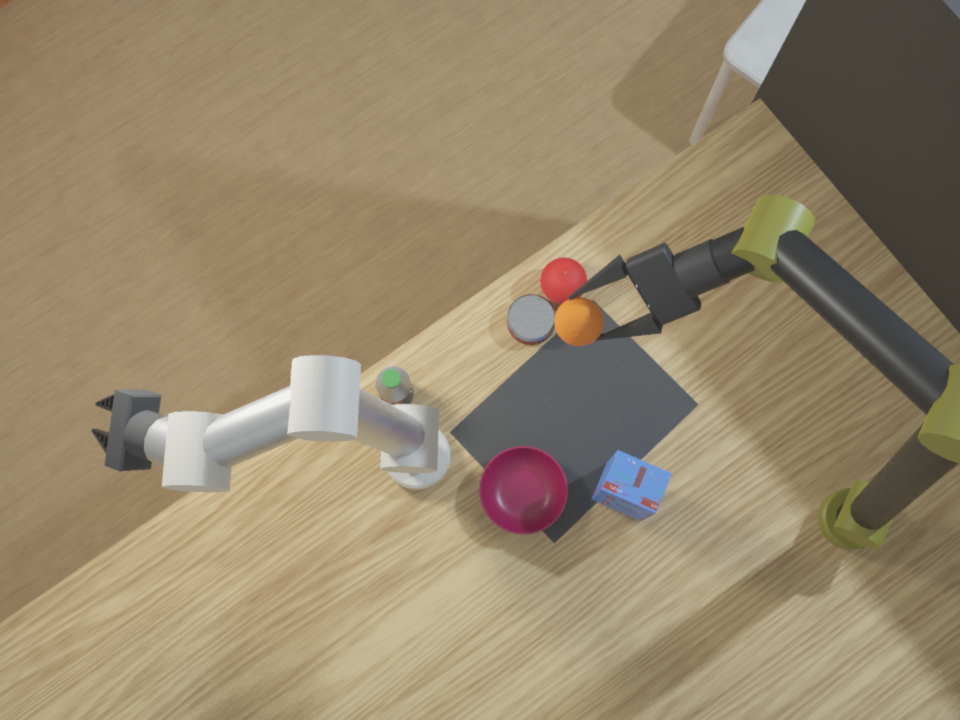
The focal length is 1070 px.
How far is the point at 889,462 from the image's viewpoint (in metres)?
1.398

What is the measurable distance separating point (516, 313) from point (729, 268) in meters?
0.547

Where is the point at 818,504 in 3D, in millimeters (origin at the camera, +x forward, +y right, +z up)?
(1802, 568, -243)

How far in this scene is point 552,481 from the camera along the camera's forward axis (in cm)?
179.8

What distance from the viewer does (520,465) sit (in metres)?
1.810

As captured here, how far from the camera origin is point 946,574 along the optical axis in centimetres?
177.6

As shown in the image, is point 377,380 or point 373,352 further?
point 373,352

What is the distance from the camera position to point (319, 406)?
1.289 meters

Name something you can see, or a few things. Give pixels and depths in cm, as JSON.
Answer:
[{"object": "box", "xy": [631, 486], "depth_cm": 165.7}, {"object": "bowl", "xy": [523, 490], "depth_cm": 180.5}]

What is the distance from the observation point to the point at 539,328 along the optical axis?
72.29 inches

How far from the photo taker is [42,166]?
2837 mm

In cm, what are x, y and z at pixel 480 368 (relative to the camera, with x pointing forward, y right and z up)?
(185.7, 0.1, -1.5)

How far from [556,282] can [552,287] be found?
11 millimetres

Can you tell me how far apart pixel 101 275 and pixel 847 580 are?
195.8cm

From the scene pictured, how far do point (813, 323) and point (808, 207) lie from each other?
0.215m

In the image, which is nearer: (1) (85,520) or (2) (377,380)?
(2) (377,380)

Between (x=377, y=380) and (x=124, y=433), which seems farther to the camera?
(x=377, y=380)

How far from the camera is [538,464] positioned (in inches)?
71.04
